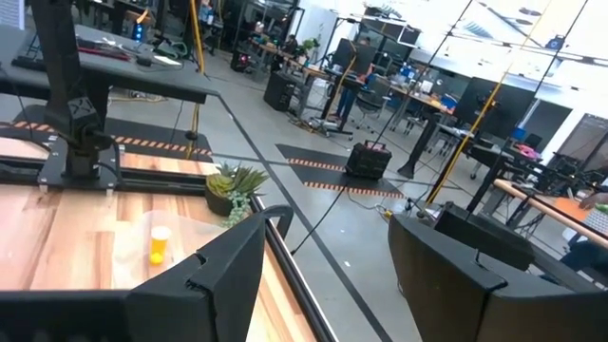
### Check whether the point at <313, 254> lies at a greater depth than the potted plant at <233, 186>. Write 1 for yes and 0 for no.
1

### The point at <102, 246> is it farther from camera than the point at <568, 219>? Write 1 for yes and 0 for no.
0

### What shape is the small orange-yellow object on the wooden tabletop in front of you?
It is roughly cylindrical, like a little cup or bottle.

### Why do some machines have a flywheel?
A flywheel stores rotational energy, which helps keep the machine's speed steady.

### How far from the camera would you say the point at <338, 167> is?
approx. 3.85 m

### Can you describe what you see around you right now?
I'm looking out over a wooden tabletop into a large, bright workshop or lab, and the view is tilted. Dark gripper fingers frame the bottom of my view, with black-and-orange striped mats on the grey floor beyond. Farther back there are desks, chairs, monitors, cables and a few people.

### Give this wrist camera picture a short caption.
Tilted gripper's-eye view of a busy robotics workspace

